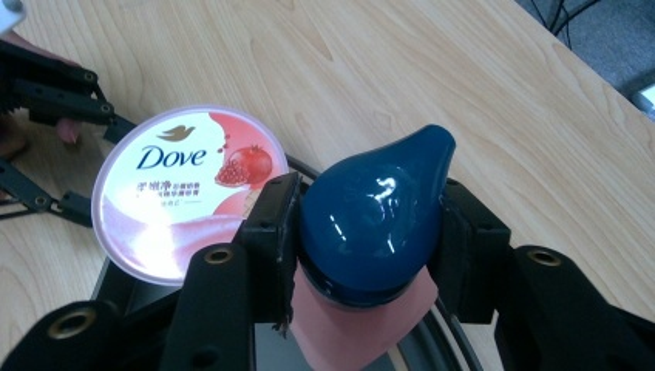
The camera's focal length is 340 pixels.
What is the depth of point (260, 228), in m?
0.075
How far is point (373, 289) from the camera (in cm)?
8.5
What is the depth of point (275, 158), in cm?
17.3
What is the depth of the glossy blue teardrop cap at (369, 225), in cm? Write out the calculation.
True size ≈ 4.4 cm
Edges: (355, 304), (383, 148)
Size in pixels = √((383 − 355)² + (304 − 148)²) = 158 px
Distance from the camera = focal length × true size / size in pixels = 340 × 4.4 / 158 = 9.5 cm
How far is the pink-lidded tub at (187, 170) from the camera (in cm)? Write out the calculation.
True size ≈ 9.5 cm
Edges: (117, 263), (239, 111)
Size in pixels = √((239 − 117)² + (263 − 111)²) = 195 px
Distance from the camera = focal length × true size / size in pixels = 340 × 9.5 / 195 = 16.6 cm
